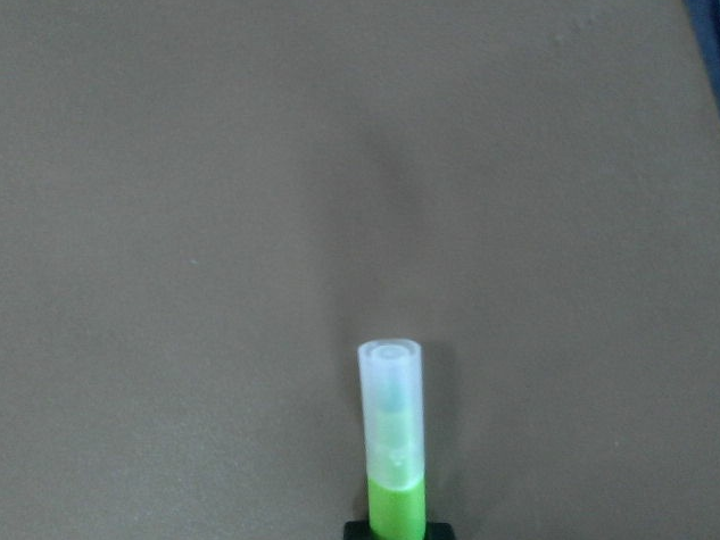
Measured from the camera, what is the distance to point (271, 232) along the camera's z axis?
0.451ft

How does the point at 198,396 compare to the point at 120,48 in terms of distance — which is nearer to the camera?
the point at 120,48

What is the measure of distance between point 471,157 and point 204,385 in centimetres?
9.6

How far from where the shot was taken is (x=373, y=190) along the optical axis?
5.28 inches

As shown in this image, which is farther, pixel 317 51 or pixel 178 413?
pixel 178 413

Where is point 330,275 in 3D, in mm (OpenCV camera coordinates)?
(-8, 2, 140)

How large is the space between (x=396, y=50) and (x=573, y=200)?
0.189 feet

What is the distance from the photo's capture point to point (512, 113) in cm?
12.9

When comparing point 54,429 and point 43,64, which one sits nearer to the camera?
point 43,64

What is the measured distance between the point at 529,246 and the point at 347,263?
4.7 cm

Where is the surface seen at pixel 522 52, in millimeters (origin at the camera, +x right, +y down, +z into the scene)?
(38, -51, 125)

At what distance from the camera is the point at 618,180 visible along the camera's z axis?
132 millimetres

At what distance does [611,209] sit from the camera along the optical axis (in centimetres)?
13.4

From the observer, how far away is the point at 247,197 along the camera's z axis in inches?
5.33

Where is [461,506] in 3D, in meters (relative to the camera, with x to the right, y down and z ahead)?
(0.030, 0.071, 0.157)

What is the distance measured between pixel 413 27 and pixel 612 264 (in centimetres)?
7.8

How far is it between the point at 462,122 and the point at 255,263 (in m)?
0.064

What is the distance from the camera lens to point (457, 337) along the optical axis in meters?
0.144

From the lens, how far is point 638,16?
12.3cm

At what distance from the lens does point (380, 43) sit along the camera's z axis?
125 mm

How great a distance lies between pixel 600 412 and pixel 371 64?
112 mm
